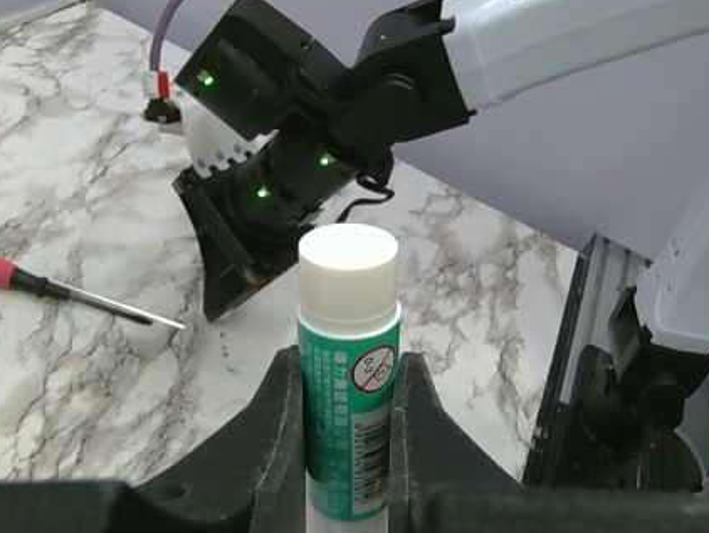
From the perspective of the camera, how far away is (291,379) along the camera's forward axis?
0.123m

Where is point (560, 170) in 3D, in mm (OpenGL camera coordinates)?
(250, 116, -791)

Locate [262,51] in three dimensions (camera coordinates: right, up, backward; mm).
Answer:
(-52, 123, -384)

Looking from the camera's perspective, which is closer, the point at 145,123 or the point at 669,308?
the point at 669,308

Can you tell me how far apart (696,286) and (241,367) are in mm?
347

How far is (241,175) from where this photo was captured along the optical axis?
46.2cm

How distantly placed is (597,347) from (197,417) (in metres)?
0.415

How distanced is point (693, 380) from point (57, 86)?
687mm

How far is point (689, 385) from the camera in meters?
0.492

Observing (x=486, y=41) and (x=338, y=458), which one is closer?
(x=338, y=458)

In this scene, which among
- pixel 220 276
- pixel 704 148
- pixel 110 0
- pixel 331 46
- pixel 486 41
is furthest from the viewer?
pixel 110 0

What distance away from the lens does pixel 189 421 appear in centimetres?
48.6

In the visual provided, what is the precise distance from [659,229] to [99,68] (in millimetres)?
689

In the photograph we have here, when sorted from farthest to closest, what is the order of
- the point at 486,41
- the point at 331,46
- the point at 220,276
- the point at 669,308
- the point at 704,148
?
1. the point at 331,46
2. the point at 704,148
3. the point at 220,276
4. the point at 669,308
5. the point at 486,41

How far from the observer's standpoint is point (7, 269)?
0.515 m

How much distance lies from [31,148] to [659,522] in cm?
70.7

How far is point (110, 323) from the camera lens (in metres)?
0.528

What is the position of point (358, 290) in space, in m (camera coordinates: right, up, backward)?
(0.001, -0.004, -0.112)

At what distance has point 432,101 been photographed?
14.79 inches

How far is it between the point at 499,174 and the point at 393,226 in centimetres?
18.6

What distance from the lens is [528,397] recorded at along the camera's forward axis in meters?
0.600

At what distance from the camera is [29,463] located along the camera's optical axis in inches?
16.99

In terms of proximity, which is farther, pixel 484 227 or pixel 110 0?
pixel 110 0
